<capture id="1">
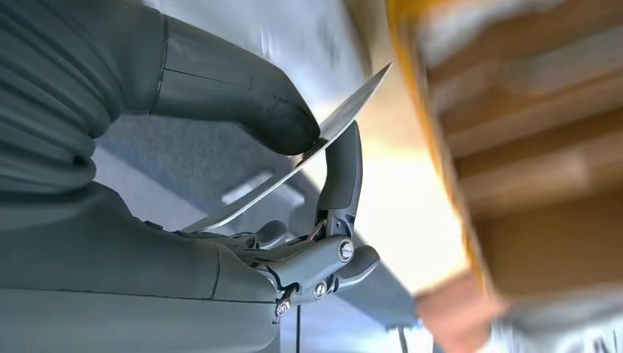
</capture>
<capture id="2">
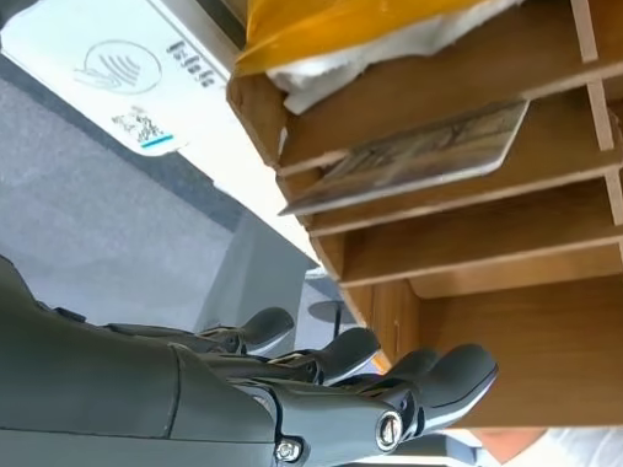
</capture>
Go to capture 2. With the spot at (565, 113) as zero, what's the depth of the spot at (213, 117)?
8.3 cm
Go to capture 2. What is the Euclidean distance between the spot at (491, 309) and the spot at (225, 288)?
115.8 cm
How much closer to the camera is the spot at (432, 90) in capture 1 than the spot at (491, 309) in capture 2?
10.1 cm
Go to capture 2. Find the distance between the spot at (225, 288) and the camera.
136.0 cm
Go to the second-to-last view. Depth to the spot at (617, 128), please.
14.4 cm
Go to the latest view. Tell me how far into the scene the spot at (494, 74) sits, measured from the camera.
14.6 cm
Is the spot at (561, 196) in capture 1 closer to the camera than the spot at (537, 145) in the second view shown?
nope
